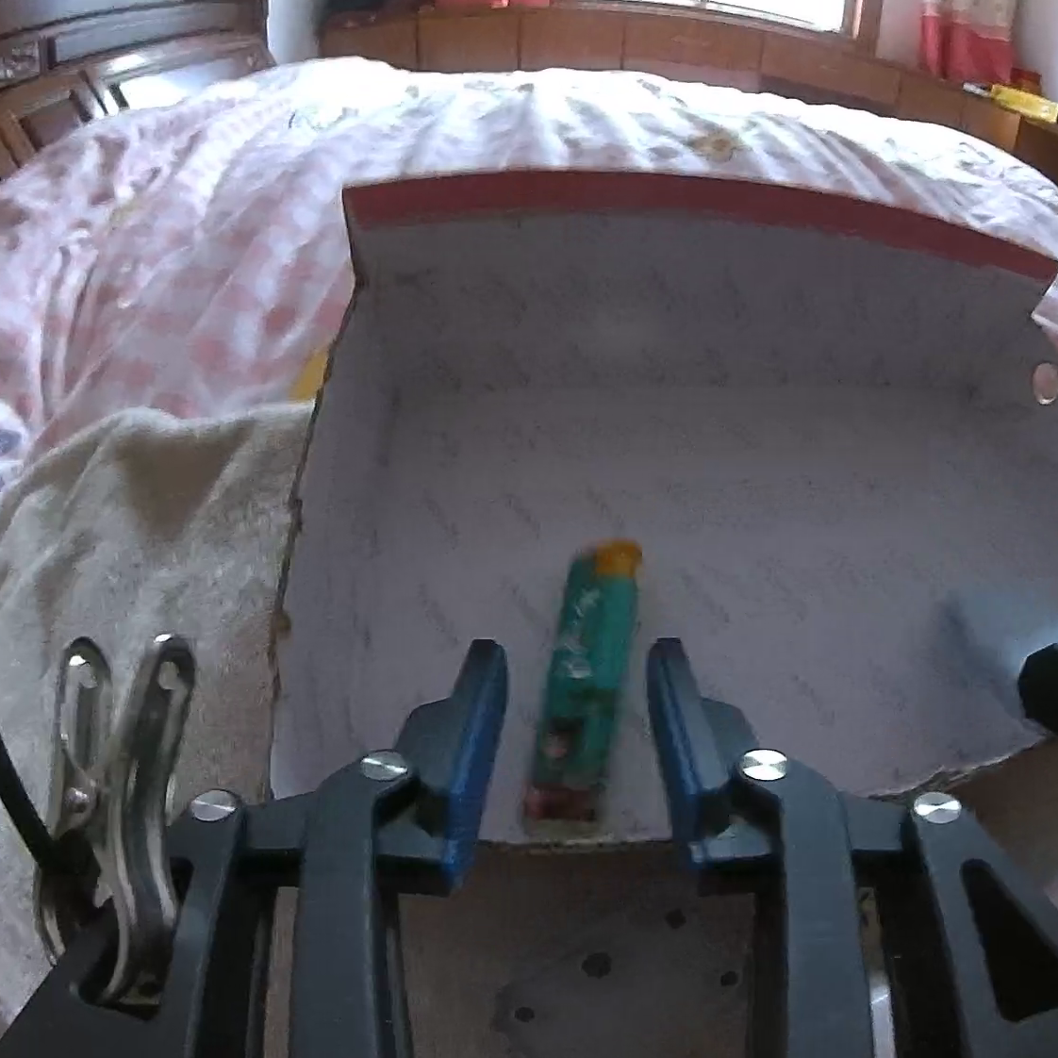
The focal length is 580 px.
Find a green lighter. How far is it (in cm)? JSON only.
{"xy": [586, 676], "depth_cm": 14.7}
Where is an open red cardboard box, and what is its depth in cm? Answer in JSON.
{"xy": [676, 200], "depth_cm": 15.9}
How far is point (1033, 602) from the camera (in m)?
0.173
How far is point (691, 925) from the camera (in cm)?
11.7
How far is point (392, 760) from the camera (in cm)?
7.5
